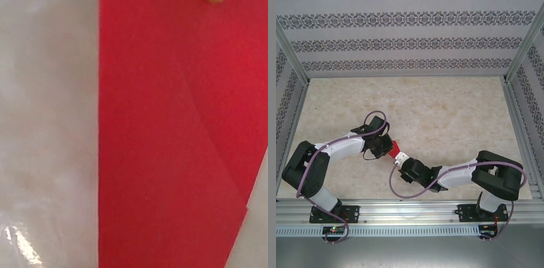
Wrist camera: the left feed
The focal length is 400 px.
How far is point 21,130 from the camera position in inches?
4.83

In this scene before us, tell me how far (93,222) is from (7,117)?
0.042 m

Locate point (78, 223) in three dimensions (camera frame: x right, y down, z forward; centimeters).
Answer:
(-1.6, 2.6, 11.4)

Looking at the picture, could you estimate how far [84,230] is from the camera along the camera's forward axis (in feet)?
0.373

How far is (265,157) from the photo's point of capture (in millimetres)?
135

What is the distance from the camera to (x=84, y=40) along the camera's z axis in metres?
0.140

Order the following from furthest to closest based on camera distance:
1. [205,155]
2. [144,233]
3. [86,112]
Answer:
[86,112] → [205,155] → [144,233]

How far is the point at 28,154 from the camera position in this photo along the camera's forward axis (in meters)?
0.120

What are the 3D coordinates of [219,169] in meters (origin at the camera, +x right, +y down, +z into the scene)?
(0.025, 0.010, 0.114)

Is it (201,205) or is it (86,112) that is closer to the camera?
(201,205)

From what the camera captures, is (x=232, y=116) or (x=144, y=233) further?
(x=232, y=116)

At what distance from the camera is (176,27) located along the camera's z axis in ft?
0.304

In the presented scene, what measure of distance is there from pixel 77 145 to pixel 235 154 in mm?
49

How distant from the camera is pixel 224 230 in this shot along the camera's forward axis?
0.116 metres

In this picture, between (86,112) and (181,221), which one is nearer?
(181,221)

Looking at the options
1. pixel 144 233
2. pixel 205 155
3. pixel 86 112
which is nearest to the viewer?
pixel 144 233

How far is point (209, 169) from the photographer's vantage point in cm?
10.9

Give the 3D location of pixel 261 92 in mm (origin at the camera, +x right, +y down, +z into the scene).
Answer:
(43, -14, 134)

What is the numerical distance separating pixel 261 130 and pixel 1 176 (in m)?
0.085

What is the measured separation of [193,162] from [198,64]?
26 millimetres

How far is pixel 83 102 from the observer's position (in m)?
0.130

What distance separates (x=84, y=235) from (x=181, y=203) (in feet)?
0.106

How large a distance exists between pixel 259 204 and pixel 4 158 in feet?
0.269
